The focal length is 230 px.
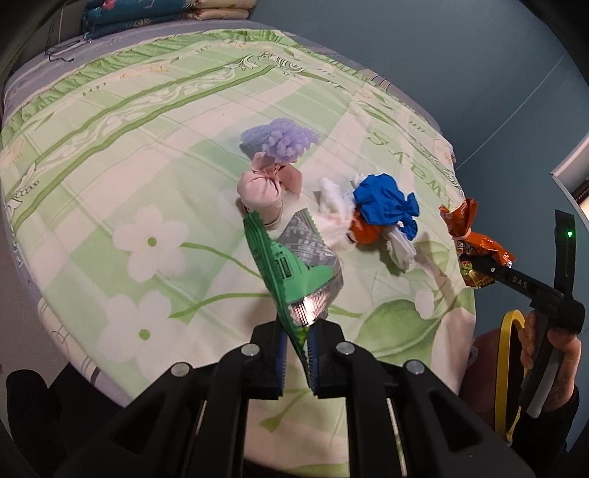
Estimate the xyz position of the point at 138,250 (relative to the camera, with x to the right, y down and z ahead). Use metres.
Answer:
(-0.132, 0.001, 0.159)

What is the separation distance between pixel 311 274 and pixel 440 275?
300 millimetres

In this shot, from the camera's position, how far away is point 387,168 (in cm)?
39.0

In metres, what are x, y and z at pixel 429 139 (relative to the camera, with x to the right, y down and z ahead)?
(0.471, -0.386, 0.618)

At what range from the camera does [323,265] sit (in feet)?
0.35

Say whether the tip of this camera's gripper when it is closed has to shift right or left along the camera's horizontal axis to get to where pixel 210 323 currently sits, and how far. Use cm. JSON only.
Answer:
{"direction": "left", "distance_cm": 6.4}

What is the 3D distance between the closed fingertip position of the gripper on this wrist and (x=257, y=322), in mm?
55

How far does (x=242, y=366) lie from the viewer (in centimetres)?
6.7

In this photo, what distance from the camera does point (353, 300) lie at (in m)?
0.22

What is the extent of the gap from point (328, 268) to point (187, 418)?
0.286ft

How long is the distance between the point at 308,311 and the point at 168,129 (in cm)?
29.4

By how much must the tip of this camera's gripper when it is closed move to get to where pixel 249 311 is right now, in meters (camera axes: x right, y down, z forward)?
(-0.036, 0.014, 0.043)

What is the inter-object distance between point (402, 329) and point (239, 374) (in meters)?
0.22

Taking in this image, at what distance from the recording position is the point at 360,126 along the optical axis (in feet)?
1.43

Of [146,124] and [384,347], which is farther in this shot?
[146,124]

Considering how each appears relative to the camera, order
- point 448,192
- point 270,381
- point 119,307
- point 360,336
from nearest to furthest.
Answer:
point 270,381, point 119,307, point 360,336, point 448,192

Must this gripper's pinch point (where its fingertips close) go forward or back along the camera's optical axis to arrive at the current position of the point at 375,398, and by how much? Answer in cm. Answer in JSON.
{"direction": "back", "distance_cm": 8.0}

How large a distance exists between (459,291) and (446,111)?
4.975 ft

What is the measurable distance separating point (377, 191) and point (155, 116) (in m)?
0.32

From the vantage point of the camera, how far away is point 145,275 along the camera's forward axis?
0.501ft

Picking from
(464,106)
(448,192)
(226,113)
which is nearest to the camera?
(226,113)

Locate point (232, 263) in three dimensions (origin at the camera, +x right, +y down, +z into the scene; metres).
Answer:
(-0.053, 0.011, 0.189)

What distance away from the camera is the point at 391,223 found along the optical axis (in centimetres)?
23.6

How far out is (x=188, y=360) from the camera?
0.443 feet

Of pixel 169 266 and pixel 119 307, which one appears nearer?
pixel 119 307

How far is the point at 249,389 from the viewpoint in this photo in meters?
0.06

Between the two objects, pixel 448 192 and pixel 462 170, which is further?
pixel 462 170
